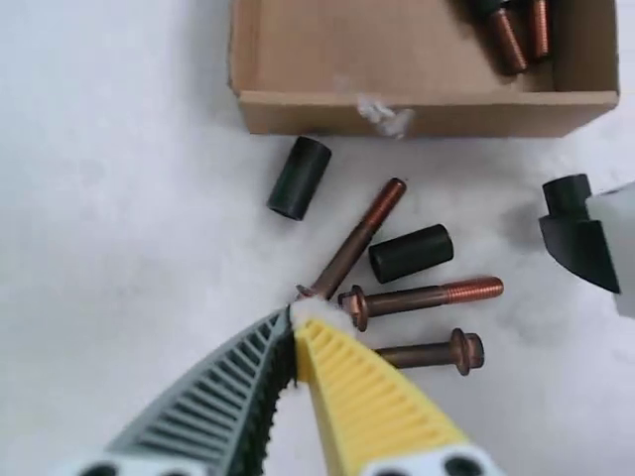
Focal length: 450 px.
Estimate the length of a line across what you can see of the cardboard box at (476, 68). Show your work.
Physical size ~ 16.0 cm
Opposite edges: (230, 68), (617, 68)
Size in the image = 617 - 230 = 387 px
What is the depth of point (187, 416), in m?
0.086
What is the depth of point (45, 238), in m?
0.207
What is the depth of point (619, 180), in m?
0.228
